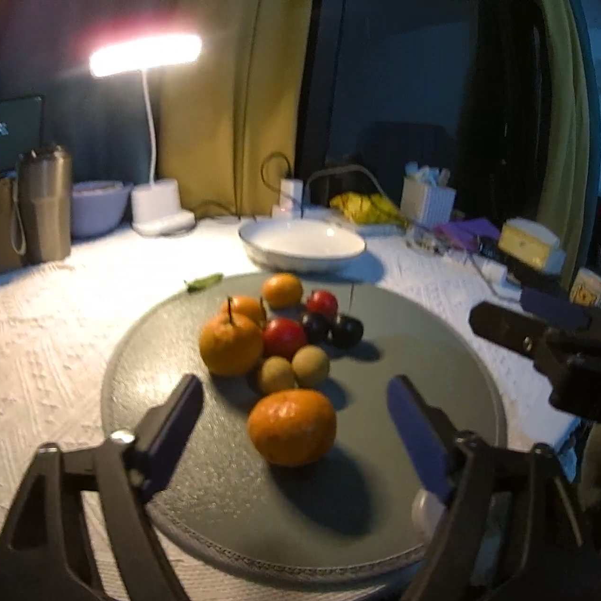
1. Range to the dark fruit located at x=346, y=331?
~222 millimetres
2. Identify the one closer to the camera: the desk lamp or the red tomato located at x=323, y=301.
The red tomato
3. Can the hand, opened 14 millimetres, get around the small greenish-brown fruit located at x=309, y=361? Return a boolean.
False
